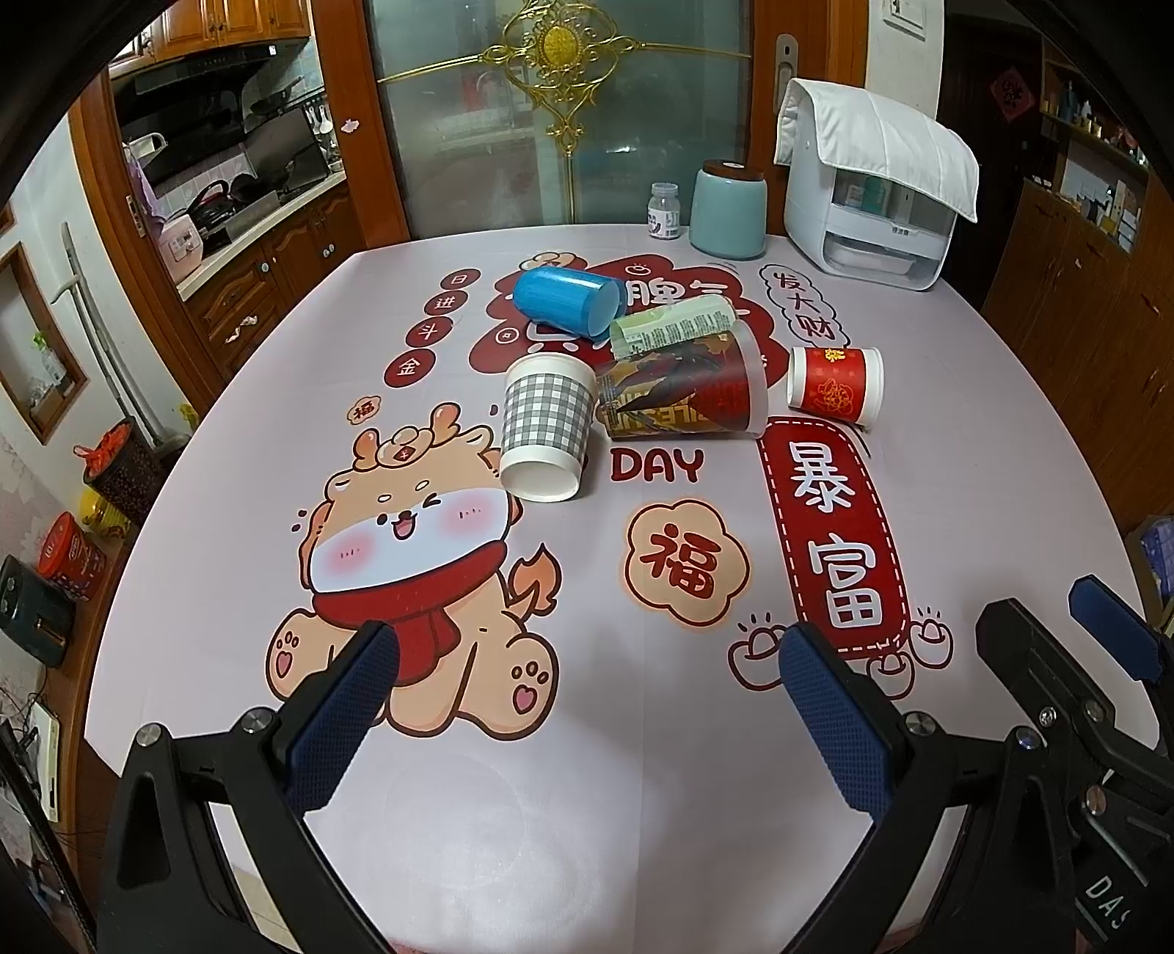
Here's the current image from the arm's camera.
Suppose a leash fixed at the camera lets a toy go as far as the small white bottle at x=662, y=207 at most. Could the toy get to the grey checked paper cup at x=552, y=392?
yes

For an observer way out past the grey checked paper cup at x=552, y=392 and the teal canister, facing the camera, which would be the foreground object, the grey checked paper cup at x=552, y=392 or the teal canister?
the teal canister

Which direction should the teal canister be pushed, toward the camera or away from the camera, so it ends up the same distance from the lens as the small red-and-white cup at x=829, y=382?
toward the camera

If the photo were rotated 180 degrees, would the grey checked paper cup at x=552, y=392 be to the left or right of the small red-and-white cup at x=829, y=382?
right

